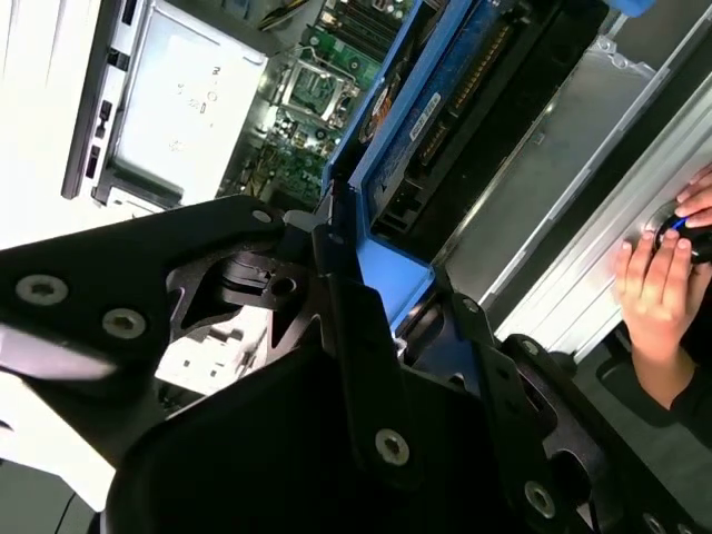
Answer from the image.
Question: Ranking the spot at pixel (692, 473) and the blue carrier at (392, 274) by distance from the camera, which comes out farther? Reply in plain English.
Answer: It's the spot at pixel (692, 473).

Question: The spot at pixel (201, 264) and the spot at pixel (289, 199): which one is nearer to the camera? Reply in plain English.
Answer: The spot at pixel (201, 264) is nearer.

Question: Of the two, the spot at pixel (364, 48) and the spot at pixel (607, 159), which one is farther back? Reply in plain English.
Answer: The spot at pixel (364, 48) is more distant.

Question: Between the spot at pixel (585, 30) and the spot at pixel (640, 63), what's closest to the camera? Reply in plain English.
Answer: The spot at pixel (585, 30), by the look of it.

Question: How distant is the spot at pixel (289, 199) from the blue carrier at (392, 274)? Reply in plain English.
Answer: It comes to 37.1 cm.

